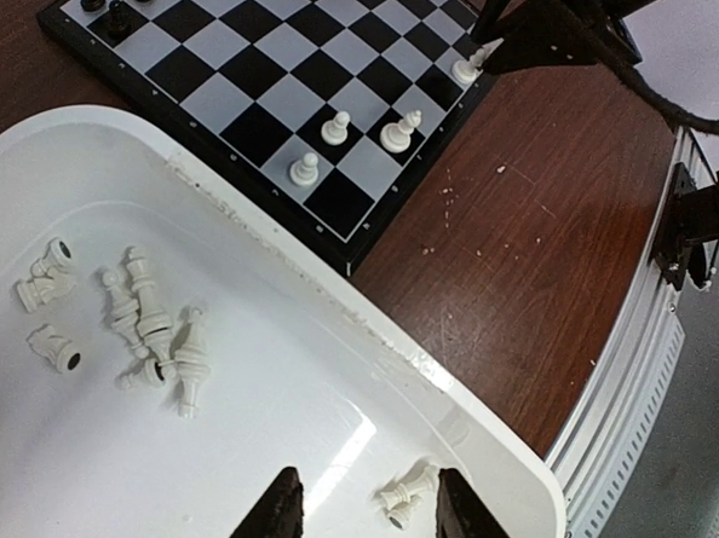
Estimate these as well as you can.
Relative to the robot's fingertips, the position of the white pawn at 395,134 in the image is higher.
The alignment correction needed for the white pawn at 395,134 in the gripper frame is 1.4 centimetres to the right and 6.7 centimetres up.
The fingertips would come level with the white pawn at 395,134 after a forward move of 19.3 centimetres.
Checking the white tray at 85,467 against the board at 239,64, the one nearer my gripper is the white tray.
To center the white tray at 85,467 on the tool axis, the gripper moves 15.3 centimetres to the left and 7.5 centimetres down.
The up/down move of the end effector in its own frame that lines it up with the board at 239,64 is 11.5 centimetres up.
